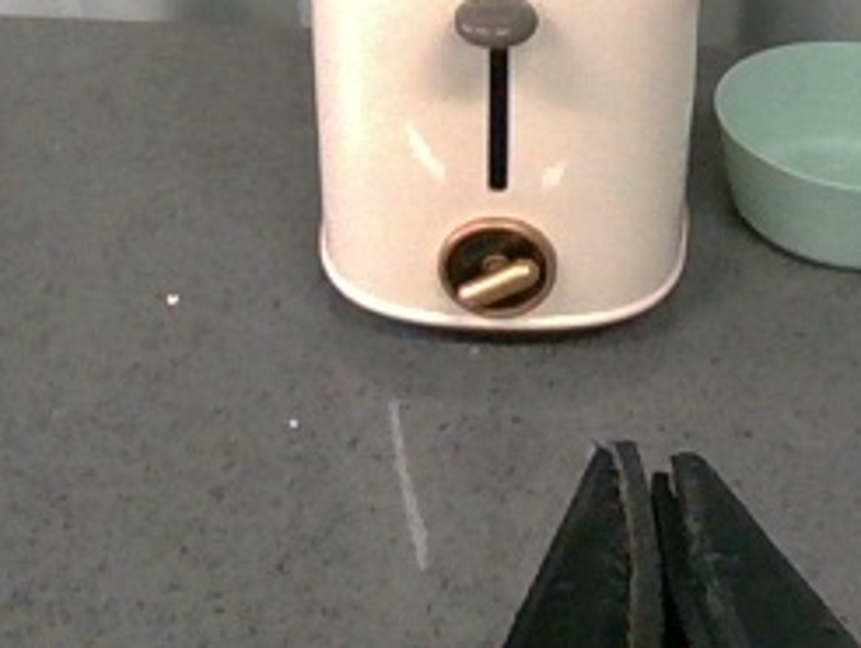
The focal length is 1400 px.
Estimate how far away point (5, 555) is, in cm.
41.9
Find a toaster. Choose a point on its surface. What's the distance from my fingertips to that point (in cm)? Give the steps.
Where the fingertips would meet: pixel (635, 499), depth ≈ 10.2 cm
Toaster: pixel (502, 8), depth ≈ 40.8 cm
Forward = object depth − fingertip depth = 40.8 − 10.2 = 30.6 cm
Right of the fingertips ≈ -1.2 cm
Down from the fingertips ≈ -7.9 cm
Straight-line distance = √(forward² + right² + down²) = √(30.6² + (-1.2)² + (-7.9)²) = 31.6 cm
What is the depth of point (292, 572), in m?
0.413
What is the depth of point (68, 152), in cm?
62.5
